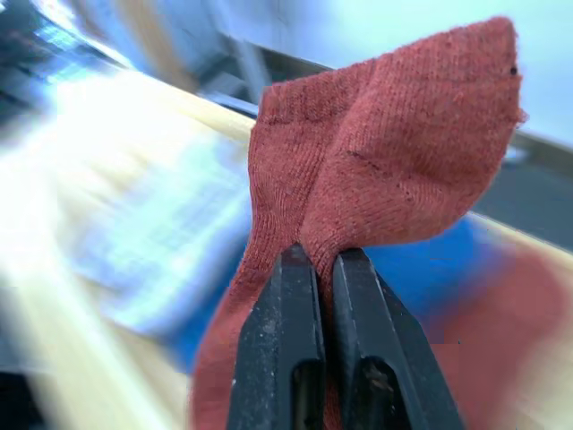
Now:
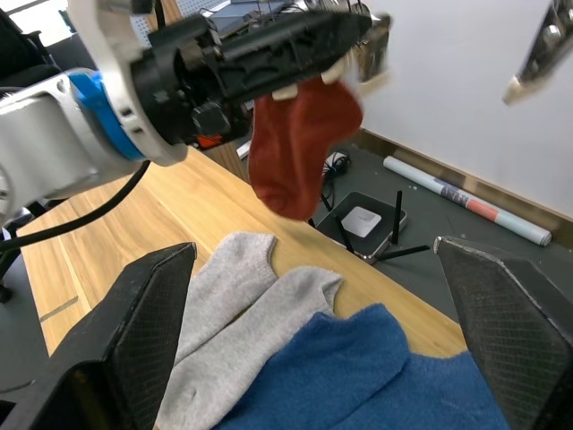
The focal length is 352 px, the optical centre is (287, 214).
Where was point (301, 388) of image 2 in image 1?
hidden
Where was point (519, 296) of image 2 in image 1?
on the gripper
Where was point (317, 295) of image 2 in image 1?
hidden
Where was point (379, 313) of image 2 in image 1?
hidden
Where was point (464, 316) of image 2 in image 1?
on the gripper
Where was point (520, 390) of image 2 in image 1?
on the gripper
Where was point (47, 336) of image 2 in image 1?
out of view
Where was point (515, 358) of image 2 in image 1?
on the gripper
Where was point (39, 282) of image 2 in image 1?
out of view
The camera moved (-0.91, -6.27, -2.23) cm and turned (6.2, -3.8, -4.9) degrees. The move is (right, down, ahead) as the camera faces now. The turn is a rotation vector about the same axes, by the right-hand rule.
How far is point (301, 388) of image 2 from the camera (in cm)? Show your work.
Same point in image 1: hidden, so can't triangulate
Depth by eye ~ 27.6 cm
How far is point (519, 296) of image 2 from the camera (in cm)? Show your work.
Same point in image 1: it moves with the camera, so can't triangulate
Depth by eye ~ 6.8 cm
